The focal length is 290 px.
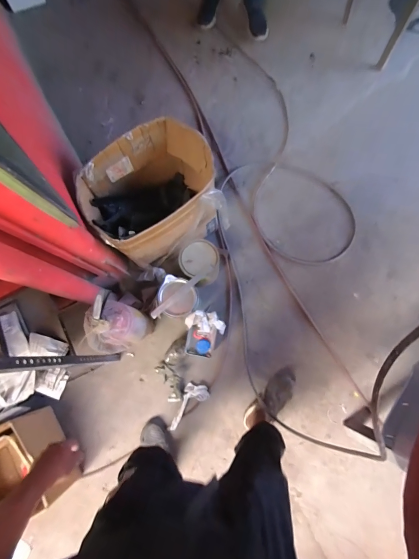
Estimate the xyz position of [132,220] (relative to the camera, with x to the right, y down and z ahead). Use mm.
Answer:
(-288, -219, 1070)

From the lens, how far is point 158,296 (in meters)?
1.149

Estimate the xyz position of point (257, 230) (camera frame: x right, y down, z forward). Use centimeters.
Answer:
(23.4, -23.8, 139.1)

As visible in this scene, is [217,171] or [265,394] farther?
[217,171]

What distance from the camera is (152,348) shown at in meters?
1.279

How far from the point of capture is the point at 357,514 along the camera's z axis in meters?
1.077

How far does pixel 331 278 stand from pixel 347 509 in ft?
2.966

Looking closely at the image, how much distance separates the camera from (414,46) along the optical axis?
63.10 inches

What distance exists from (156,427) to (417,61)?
2290 mm

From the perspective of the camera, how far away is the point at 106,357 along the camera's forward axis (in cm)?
119.7

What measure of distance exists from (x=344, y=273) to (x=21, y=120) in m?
1.347

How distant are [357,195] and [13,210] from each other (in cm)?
149.5

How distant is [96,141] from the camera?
4.866 feet

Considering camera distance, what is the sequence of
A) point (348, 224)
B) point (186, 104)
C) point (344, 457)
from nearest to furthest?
1. point (344, 457)
2. point (348, 224)
3. point (186, 104)

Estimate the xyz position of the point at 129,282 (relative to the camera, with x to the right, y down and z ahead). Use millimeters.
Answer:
(-366, 15, 1311)

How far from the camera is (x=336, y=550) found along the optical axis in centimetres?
106.5

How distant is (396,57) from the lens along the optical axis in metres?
1.558

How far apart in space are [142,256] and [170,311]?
0.239m

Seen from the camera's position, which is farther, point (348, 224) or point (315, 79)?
point (315, 79)

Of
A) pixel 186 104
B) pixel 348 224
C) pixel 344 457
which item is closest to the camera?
pixel 344 457

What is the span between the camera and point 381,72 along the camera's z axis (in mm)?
1542

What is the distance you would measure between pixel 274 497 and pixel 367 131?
168.5 centimetres

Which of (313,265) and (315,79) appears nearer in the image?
(313,265)
